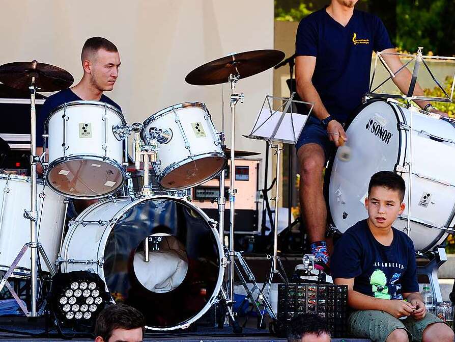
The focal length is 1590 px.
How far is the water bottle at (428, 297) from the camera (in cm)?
900.8
